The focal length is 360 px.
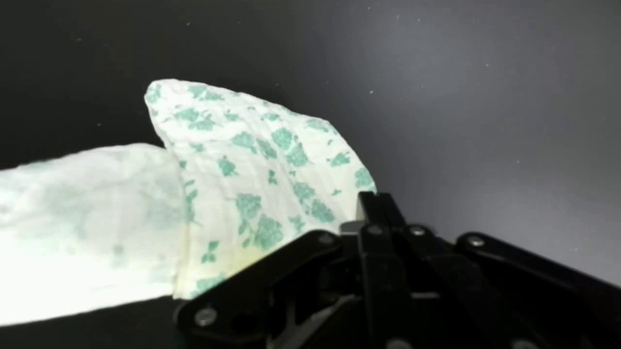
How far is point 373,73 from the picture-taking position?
25.8cm

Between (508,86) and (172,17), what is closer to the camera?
(172,17)

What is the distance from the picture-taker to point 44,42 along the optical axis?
0.233 m

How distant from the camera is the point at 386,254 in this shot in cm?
10.5

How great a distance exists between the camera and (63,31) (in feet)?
0.762

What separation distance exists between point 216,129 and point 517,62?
224 millimetres

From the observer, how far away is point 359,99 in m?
0.263

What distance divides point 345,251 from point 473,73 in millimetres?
206

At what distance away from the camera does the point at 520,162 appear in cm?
29.0

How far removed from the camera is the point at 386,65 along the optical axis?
0.257 meters

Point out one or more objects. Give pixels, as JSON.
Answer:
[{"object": "cloth", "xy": [257, 180]}]

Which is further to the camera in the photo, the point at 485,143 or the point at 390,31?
the point at 485,143

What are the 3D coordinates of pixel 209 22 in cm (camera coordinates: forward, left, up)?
(23.8, 6.9, 10.3)

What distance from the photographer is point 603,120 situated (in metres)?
0.286

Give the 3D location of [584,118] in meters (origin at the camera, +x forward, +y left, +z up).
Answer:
(0.284, -0.217, 0.046)

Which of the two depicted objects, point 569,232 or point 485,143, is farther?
point 569,232

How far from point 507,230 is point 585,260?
8.8cm

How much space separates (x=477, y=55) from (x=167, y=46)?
0.219m
